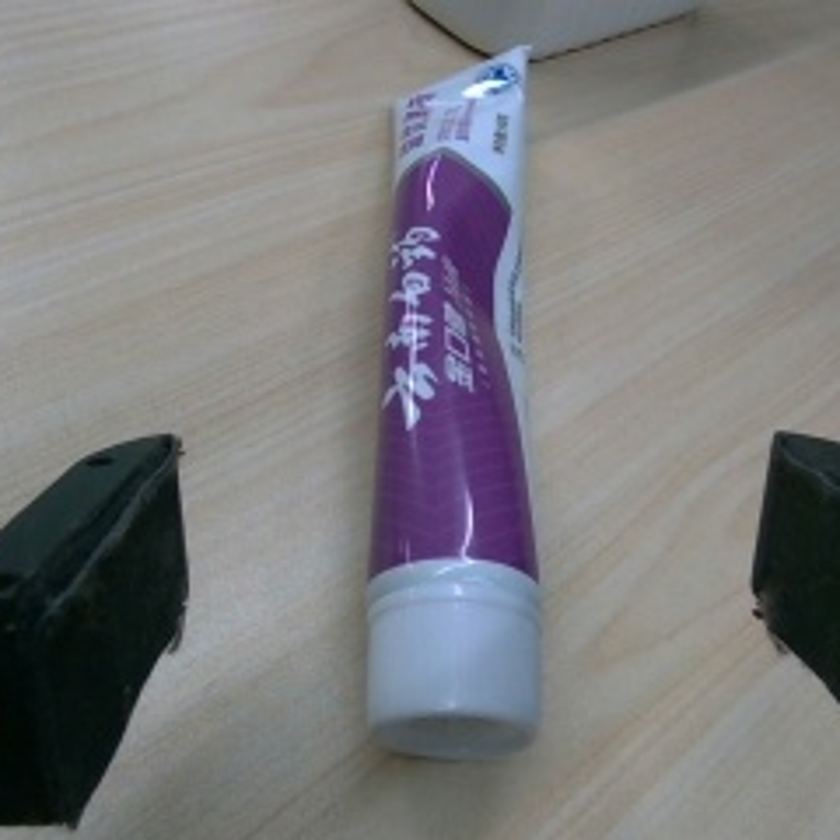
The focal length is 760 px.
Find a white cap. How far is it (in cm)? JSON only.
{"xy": [453, 607], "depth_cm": 11.6}
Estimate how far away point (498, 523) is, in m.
0.125
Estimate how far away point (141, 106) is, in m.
0.214
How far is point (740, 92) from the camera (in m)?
0.300
